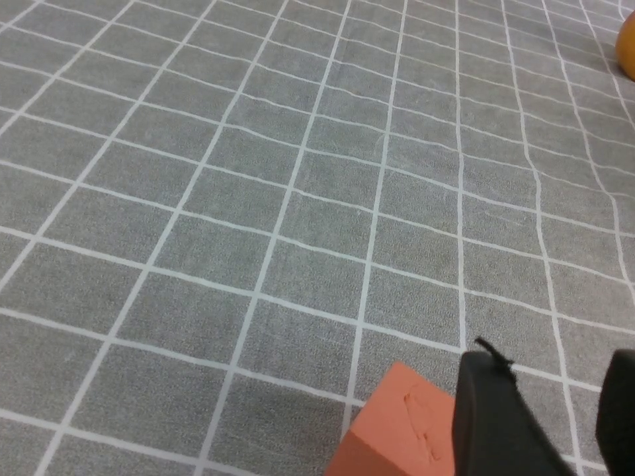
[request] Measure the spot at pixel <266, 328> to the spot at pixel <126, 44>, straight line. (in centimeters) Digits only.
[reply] 23.7
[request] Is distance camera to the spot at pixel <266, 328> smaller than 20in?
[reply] yes
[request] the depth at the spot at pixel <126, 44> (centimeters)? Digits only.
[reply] 39.0
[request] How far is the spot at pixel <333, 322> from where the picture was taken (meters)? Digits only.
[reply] 0.264
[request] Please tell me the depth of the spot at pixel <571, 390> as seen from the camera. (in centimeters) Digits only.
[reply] 26.7
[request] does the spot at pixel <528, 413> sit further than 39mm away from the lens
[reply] yes
